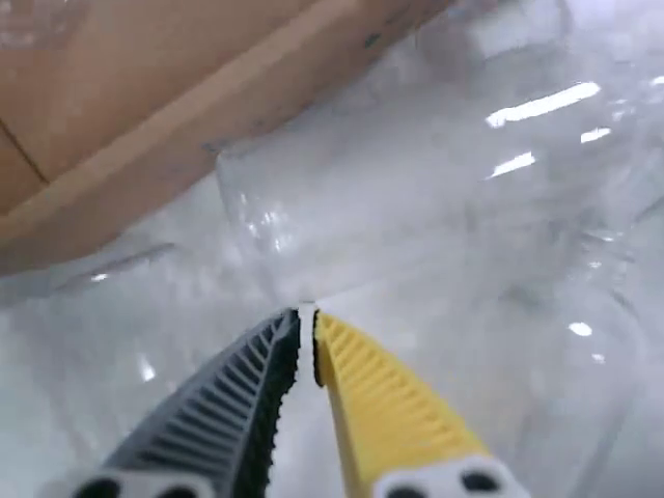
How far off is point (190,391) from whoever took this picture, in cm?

~9.5 centimetres

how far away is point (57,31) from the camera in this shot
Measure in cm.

~15.7 centimetres

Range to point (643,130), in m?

~0.161 metres

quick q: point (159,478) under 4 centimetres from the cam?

no

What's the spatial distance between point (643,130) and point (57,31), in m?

~0.202 metres

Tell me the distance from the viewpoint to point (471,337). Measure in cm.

~16.1 centimetres

